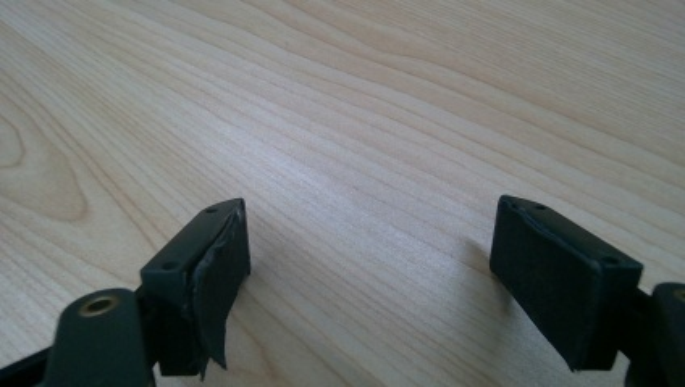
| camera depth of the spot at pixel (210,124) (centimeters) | 13.4 |
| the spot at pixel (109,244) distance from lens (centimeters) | 11.1 |
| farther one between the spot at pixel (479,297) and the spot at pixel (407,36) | spot at pixel (407,36) |
